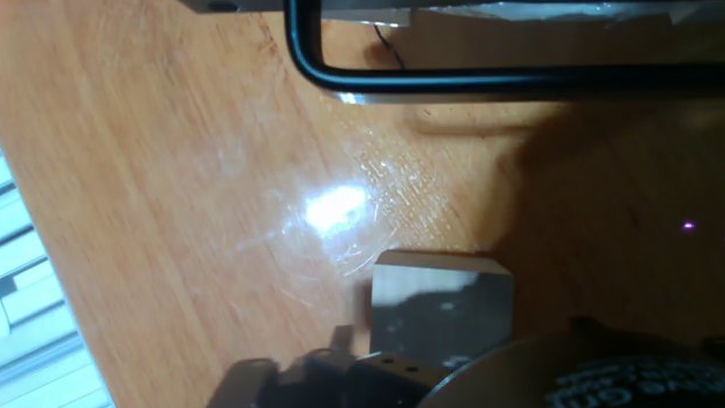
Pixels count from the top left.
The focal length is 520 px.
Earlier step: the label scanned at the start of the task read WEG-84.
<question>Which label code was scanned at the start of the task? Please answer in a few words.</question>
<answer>The code was WEG-84.</answer>
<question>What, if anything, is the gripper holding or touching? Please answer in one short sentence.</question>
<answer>It is not clear from this view whether the gripper is holding or touching anything.</answer>
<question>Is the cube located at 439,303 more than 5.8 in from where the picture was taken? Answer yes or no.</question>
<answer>Yes.</answer>
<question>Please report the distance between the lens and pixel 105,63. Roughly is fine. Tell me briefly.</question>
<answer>Roughly 12 in from the viewpoint.</answer>
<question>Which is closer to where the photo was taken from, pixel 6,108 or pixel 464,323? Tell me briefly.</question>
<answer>It's pixel 464,323.</answer>
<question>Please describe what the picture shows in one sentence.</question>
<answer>The picture shows a wooden surface with a bright reflection of light, a small block-shaped object, a black bar along the top, and dark parts with partly legible lettering at the bottom.</answer>
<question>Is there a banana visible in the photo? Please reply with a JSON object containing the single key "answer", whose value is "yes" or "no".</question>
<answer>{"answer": "no"}</answer>
